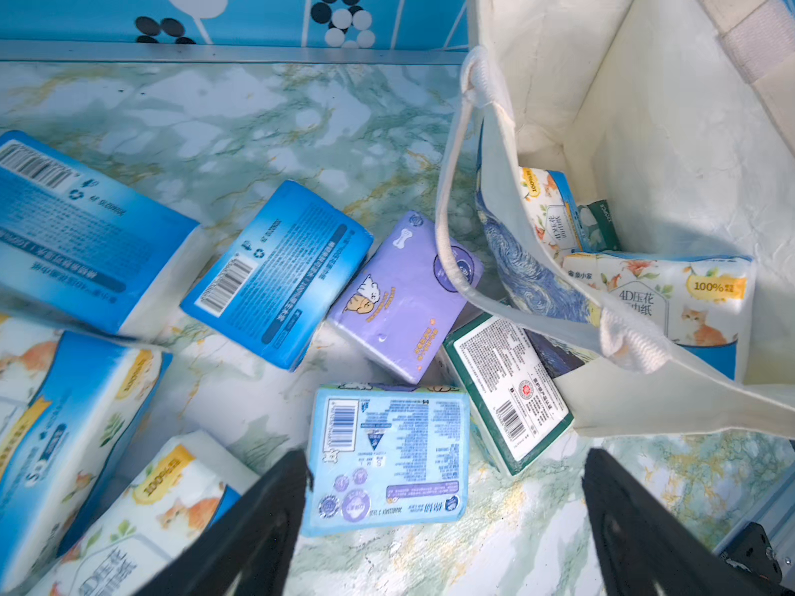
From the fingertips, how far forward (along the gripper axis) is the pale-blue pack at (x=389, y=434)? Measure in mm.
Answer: around 134mm
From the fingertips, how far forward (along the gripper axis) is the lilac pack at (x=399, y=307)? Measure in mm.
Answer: around 196mm
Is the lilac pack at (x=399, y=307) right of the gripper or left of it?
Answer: left
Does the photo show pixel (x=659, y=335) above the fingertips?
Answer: yes
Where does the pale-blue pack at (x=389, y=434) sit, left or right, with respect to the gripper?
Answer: left
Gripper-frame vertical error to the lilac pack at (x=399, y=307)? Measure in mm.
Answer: down 70mm
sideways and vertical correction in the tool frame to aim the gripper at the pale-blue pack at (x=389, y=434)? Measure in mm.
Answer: left 42mm / down 149mm
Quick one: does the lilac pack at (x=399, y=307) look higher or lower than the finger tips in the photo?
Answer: higher
